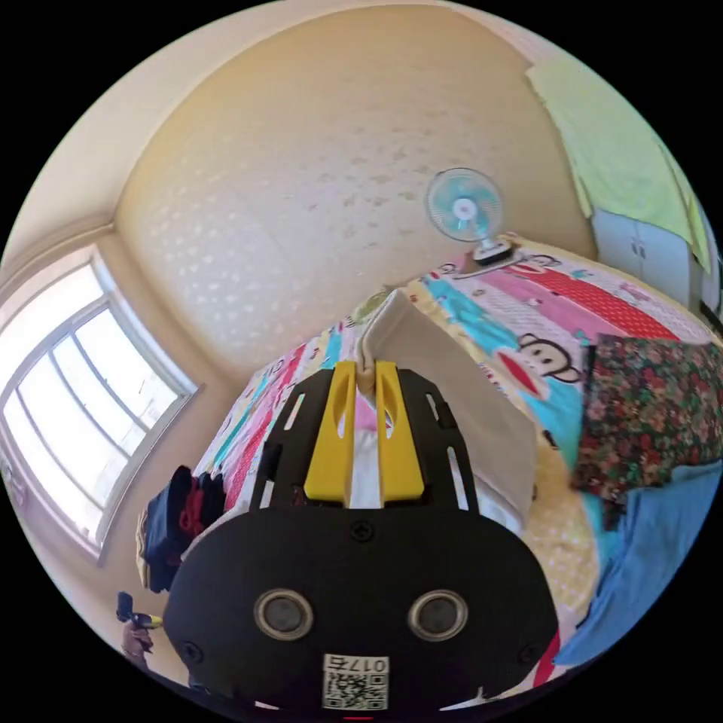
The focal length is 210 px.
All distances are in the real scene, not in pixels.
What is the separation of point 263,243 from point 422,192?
0.930 m

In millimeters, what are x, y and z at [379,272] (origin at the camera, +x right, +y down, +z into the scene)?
(94, -551, 1113)

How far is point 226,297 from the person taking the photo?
1253mm

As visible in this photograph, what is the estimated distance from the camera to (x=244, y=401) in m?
1.256

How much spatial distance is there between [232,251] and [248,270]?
0.170 m

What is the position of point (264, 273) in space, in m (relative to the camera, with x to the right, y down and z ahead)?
(-0.606, -0.602, 1.148)

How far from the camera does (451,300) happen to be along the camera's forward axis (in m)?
0.748

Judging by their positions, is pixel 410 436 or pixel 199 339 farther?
pixel 199 339

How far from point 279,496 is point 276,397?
1029mm

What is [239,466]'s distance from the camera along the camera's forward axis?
27.28 inches

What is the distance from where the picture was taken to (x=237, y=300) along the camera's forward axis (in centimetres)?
126.8

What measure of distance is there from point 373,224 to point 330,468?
3.937 feet

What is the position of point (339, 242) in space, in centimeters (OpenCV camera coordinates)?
(-12.7, -69.5, 103.0)

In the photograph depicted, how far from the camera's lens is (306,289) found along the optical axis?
1.204m

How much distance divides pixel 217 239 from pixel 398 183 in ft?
3.724

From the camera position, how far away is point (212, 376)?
5.270 feet

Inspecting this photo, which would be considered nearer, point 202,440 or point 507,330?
point 507,330

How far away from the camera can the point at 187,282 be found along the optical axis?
1183 millimetres

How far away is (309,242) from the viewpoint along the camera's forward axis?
103.5 centimetres

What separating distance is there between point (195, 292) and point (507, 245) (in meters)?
1.977

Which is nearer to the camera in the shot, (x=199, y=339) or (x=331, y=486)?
(x=331, y=486)

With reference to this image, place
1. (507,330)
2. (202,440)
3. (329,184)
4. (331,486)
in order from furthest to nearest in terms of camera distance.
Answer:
(202,440)
(329,184)
(507,330)
(331,486)

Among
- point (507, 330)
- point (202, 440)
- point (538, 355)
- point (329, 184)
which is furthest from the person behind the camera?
point (202, 440)
